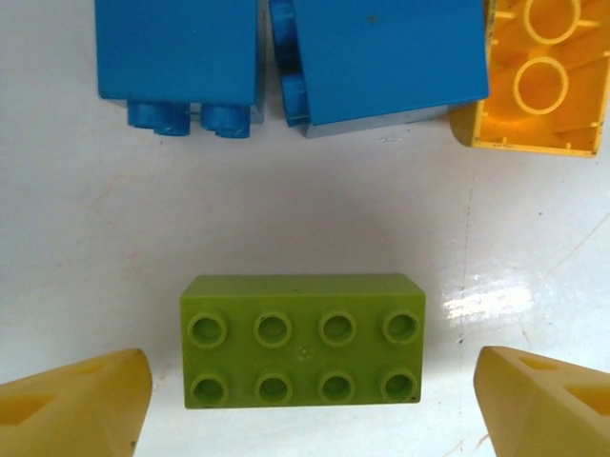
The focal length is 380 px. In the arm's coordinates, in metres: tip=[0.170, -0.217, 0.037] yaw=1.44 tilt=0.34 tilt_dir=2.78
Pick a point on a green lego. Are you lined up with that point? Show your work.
Green lego: pixel (303, 340)
Spot straight below the gripper: (310, 363)
Offset right in the picture ≈ -0.002 m
Offset up in the picture ≈ 0.007 m
Picture right, in the arm's axes = (cos(yaw), sin(yaw)) = (cos(1.44), sin(1.44)) = (0.130, 0.991)
Picture up, in the arm's axes = (-sin(yaw), cos(yaw)) = (-0.991, 0.130)
Move = offset right × picture right + offset up × picture up = -0.002 × (0.130, 0.991) + 0.007 × (-0.991, 0.130) = (-0.007, -0.001) m
Goal = tip + move = (0.170, -0.217) + (-0.007, -0.001) = (0.163, -0.218) m
Distance to move = √((-0.007)² + (-0.001)²) = 0.007 m
Lined up (within 0.02 m)? 0.007 < 0.02, so yes
